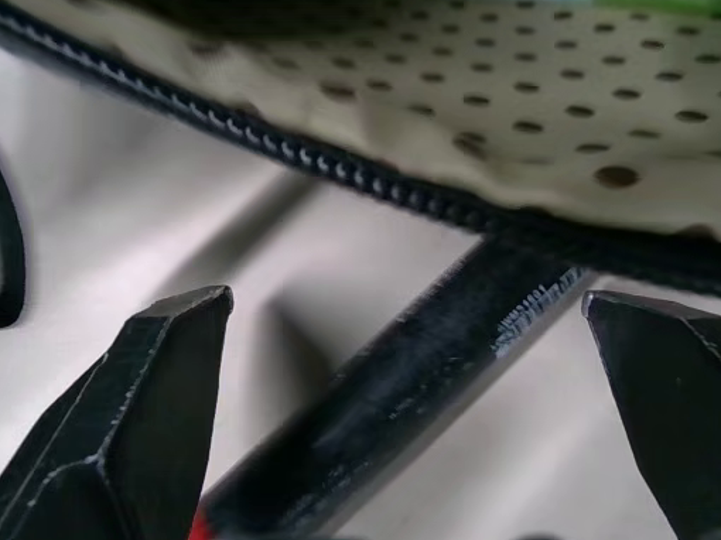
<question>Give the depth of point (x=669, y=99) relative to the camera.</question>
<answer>9.3 cm</answer>
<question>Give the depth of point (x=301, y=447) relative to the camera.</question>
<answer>9.5 cm</answer>
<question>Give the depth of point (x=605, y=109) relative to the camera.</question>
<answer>8.9 cm</answer>
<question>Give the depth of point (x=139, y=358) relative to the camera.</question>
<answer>6.9 cm</answer>
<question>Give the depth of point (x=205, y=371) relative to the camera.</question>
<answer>9.3 cm</answer>
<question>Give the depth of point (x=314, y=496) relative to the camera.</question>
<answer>9.0 cm</answer>
